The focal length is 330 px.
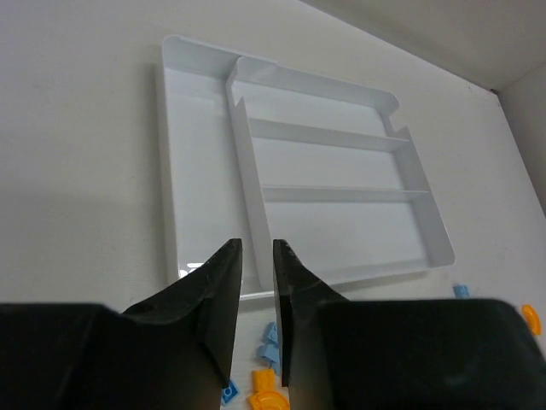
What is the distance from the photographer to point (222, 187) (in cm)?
34.1

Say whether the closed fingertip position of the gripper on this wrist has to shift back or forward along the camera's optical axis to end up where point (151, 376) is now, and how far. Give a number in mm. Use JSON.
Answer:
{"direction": "back", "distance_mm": 99}

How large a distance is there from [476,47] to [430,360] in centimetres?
83.8

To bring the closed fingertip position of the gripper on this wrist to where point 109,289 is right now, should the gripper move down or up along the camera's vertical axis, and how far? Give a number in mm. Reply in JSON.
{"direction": "down", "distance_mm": 47}

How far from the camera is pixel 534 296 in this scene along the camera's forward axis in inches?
21.05

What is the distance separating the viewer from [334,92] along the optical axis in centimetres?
46.3

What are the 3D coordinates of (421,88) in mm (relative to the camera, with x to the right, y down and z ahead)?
(273, -226, 618)

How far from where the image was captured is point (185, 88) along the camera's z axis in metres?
0.365

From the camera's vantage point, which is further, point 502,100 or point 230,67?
point 502,100

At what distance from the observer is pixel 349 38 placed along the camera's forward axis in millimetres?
567

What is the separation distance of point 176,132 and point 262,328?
0.210m

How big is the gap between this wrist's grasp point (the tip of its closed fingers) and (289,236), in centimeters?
20.7

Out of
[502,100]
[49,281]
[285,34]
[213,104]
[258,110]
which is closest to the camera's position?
[49,281]

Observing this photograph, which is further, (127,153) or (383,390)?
(127,153)

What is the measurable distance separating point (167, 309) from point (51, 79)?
325 millimetres

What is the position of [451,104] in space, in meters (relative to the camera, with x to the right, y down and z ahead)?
(0.348, -0.207, 0.650)

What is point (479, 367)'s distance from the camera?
30 millimetres

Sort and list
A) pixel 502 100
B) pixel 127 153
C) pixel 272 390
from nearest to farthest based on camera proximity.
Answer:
pixel 272 390
pixel 127 153
pixel 502 100

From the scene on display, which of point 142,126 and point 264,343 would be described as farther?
point 142,126

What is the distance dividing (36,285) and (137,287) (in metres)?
0.070

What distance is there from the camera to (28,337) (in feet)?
0.102

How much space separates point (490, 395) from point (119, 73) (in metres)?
0.388

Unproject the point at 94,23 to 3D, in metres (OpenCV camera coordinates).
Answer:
(-0.189, -0.195, 0.345)

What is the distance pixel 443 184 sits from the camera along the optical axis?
0.532 meters

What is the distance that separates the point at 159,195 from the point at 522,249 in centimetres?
60.4

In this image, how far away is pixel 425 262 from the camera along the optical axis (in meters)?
0.440

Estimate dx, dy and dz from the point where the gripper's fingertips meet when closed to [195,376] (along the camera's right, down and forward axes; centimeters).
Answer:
(-1.0, 1.6, -8.5)
